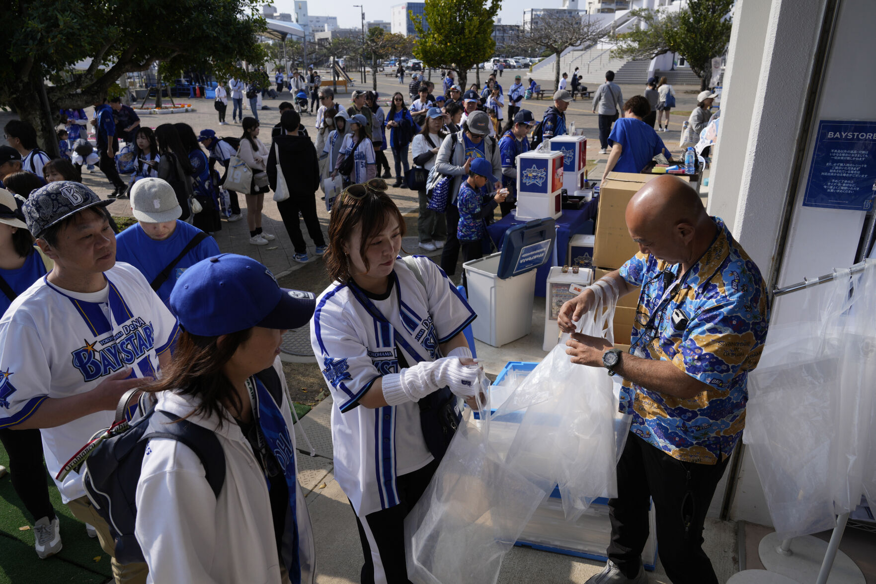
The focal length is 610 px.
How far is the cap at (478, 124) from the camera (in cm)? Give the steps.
Edge pixels: (477, 110), (477, 134)
Real span ≈ 21.1 cm
Apparent span = 134 − 110 = 24 px
Distance = focal length × real span ÷ apparent span = 610 × 21.1 ÷ 24 = 536.3 cm
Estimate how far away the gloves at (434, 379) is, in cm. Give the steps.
Edge pixels: (382, 384), (477, 376)
Real span ≈ 25.6 cm
Apparent span = √((477 − 382)² + (384 − 376)²) = 95 px
Distance = focal length × real span ÷ apparent span = 610 × 25.6 ÷ 95 = 164.4 cm
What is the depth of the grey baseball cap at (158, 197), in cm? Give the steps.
Edge pixels: (129, 200), (178, 201)
Real span ≈ 19.5 cm
Apparent span = √((178 − 129)² + (201 − 200)²) = 49 px
Distance = focal length × real span ÷ apparent span = 610 × 19.5 ÷ 49 = 242.8 cm
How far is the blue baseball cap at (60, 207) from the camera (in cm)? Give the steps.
Edge pixels: (34, 236), (112, 200)
Real span ≈ 24.0 cm
Apparent span = √((112 − 34)² + (236 − 200)²) = 86 px
Distance = focal length × real span ÷ apparent span = 610 × 24.0 ÷ 86 = 170.2 cm
